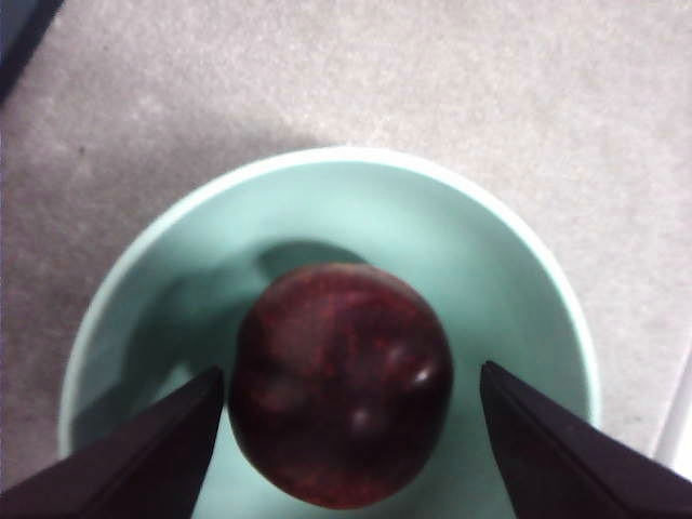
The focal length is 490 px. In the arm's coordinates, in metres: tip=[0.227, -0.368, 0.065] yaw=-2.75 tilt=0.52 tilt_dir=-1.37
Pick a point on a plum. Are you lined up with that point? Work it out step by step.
Plum: at (341, 401)
Going straight down, the gripper lands at: (358, 378)
Gap right in the picture: about -0.006 m
Gap up in the picture: about -0.003 m
Picture right, in the arm's axes = (cos(yaw), sin(yaw)) = (cos(-2.75), sin(-2.75)) = (-0.924, -0.382)
Picture up, in the arm's axes = (-sin(yaw), cos(yaw)) = (0.382, -0.924)
Move = gap right * picture right + gap up * picture up = -0.006 * (-0.924, -0.382) + (-0.003) * (0.382, -0.924) = (0.004, 0.005) m
Target = tip + move = (0.227, -0.368) + (0.004, 0.005) = (0.231, -0.363) m
Length of the move = sqrt(0.004^2 + 0.005^2) = 0.006 m
Lined up (within 0.02 m)? 0.006 < 0.02, so yes
